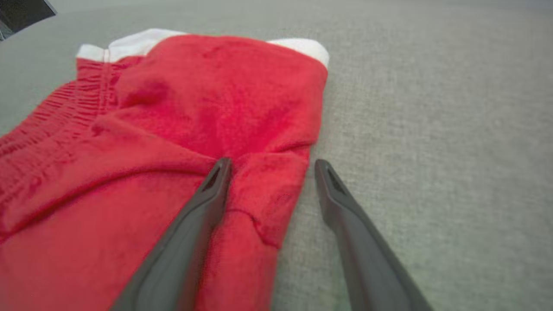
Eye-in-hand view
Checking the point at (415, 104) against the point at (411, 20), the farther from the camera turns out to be the point at (411, 20).
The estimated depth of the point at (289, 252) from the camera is 9 cm.
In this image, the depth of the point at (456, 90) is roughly 12 cm.
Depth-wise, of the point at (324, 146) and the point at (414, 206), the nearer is the point at (414, 206).
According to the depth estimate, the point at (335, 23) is 19 cm from the camera.
